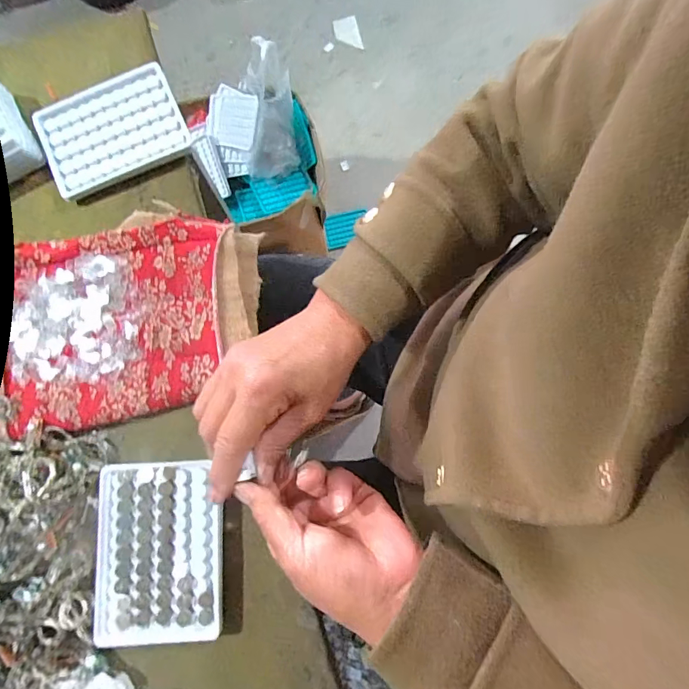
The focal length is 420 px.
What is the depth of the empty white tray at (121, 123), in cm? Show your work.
Edges: (46, 160), (177, 104)
Actual size ≈ 13.4 cm
Size in the image = sqrt((177 - 46)^2 + (160 - 104)^2) = 142 px
Distance from the camera = focal length * actual size / size in the image = 420 * 13.4 / 142 = 39.6 cm
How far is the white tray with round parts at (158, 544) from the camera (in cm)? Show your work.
Edges: (159, 462), (159, 645)
Actual size ≈ 14.2 cm
Size in the image = 645 - 462 = 183 px
Distance from the camera = focal length * actual size / size in the image = 420 * 14.2 / 183 = 32.6 cm
